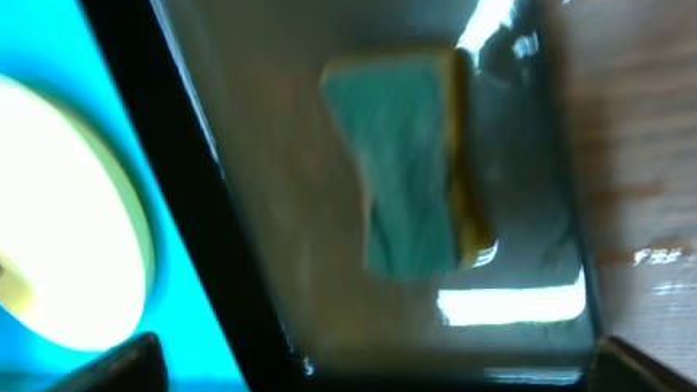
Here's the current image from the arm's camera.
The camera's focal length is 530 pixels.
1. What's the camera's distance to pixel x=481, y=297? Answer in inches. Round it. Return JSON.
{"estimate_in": 10}
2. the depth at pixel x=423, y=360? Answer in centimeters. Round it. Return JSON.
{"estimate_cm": 28}
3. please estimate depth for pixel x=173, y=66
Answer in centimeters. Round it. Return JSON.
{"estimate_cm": 26}
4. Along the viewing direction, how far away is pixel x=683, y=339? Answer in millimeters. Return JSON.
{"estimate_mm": 221}
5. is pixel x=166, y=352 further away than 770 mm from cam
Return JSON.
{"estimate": false}
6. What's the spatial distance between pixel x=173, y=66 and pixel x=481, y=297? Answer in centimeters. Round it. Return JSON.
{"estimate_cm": 19}
